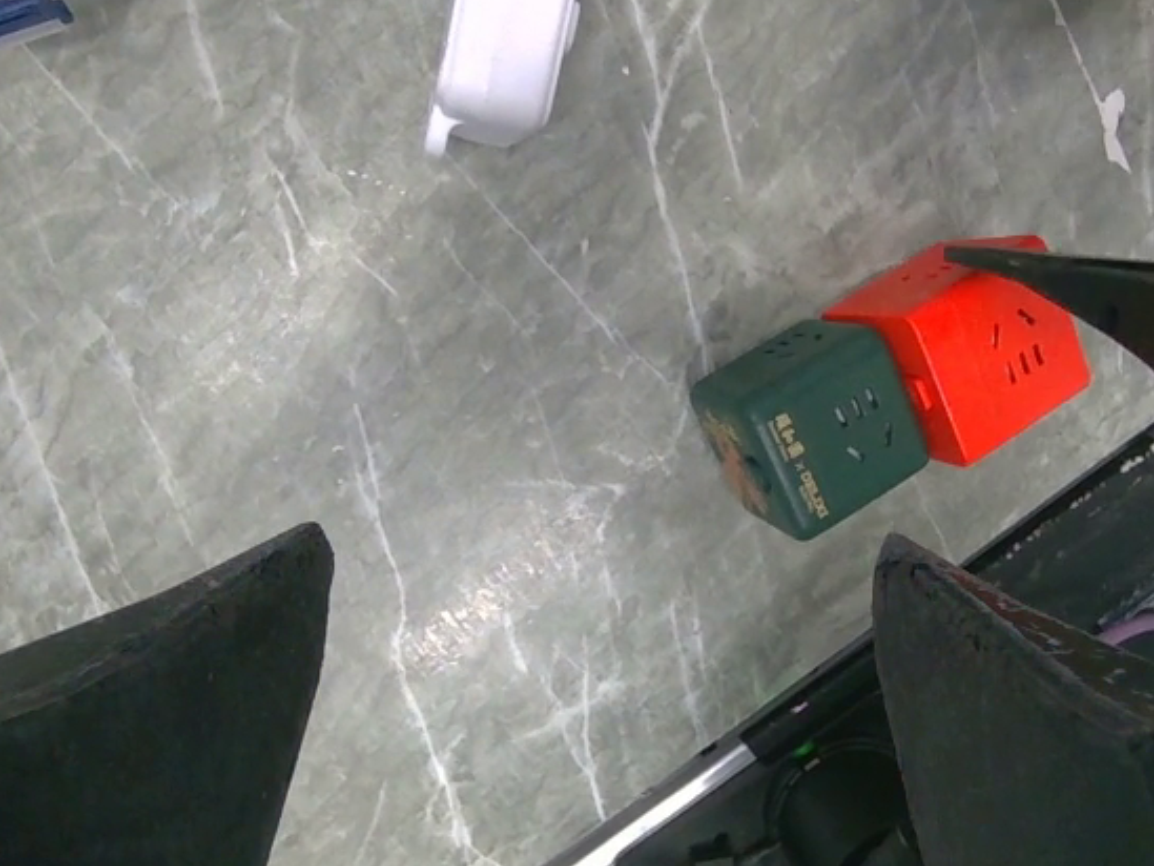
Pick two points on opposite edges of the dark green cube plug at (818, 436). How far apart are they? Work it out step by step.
Physical span ≈ 6.5 cm
Opposite edges: (765, 343), (859, 507)
Apparent span = sqrt((859 - 765)^2 + (507 - 343)^2) = 189 px
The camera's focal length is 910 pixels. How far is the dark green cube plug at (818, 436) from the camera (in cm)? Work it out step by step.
Distance from the camera = focal length * physical span / apparent span = 910 * 6.5 / 189 = 31.3 cm
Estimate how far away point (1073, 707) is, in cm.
8.1
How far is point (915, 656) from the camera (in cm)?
12.4
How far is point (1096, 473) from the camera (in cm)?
40.0
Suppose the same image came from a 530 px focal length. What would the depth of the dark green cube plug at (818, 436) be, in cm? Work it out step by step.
Distance from the camera = focal length * physical span / apparent span = 530 * 6.5 / 189 = 18.2 cm
